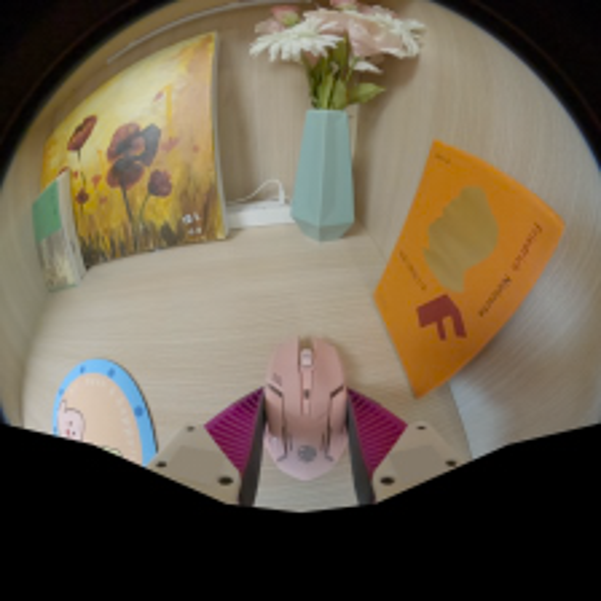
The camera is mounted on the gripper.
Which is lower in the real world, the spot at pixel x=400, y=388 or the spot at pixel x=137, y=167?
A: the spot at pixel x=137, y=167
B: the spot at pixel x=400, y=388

B

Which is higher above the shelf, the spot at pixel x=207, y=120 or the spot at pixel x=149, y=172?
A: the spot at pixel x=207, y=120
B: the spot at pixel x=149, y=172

A

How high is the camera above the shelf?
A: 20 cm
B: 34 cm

A

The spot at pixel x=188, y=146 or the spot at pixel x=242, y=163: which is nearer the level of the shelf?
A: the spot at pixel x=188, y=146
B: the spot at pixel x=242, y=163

B

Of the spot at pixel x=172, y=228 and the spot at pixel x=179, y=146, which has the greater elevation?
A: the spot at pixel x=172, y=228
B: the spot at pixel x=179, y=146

B

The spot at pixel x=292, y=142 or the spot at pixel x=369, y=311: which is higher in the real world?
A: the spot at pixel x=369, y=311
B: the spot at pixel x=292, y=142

B

